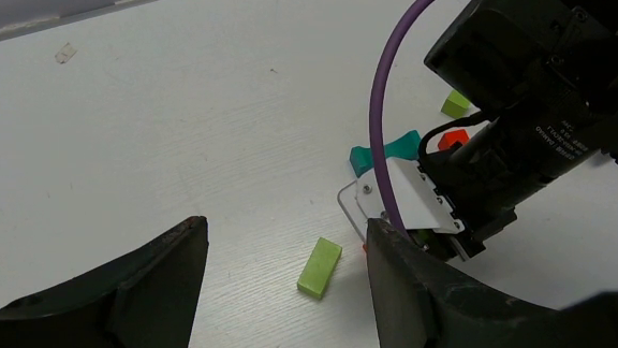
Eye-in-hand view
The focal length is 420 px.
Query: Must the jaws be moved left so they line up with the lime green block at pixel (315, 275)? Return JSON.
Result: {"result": false}
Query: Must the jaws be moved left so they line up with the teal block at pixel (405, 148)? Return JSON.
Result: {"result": false}
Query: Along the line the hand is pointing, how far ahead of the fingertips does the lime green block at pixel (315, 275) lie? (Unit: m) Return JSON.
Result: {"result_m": 0.096}
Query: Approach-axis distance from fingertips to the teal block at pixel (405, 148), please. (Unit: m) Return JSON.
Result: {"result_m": 0.232}
